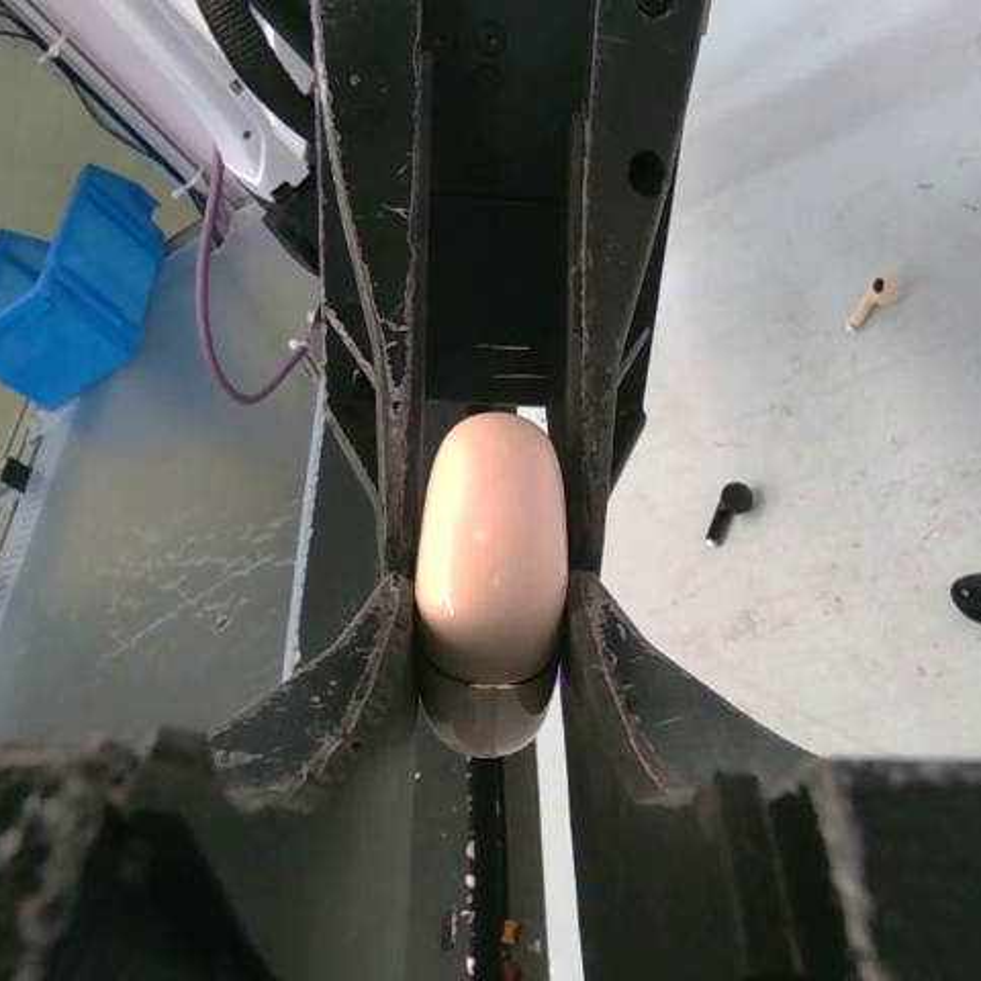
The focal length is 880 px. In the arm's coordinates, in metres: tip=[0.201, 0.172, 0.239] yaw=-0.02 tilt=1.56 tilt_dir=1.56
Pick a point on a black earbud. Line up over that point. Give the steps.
Black earbud: pixel (977, 587)
Spot straight below the gripper: (491, 597)
Offset right in the picture ≈ 0.078 m
Offset up in the picture ≈ 0.096 m
Picture right, in the arm's axes = (cos(yaw), sin(yaw)) = (cos(-0.02), sin(-0.02)) = (1.000, -0.020)
Picture up, in the arm's axes = (-sin(yaw), cos(yaw)) = (0.020, 1.000)
Move = offset right * picture right + offset up * picture up = 0.078 * (1.000, -0.020) + 0.096 * (0.020, 1.000) = (0.080, 0.094) m
Target = tip + move = (0.201, 0.172) + (0.080, 0.094) = (0.281, 0.266) m
Distance to move = sqrt(0.080^2 + 0.094^2) = 0.123 m
Already lined up (within 0.02 m)? 0.123 >= 0.02, so no
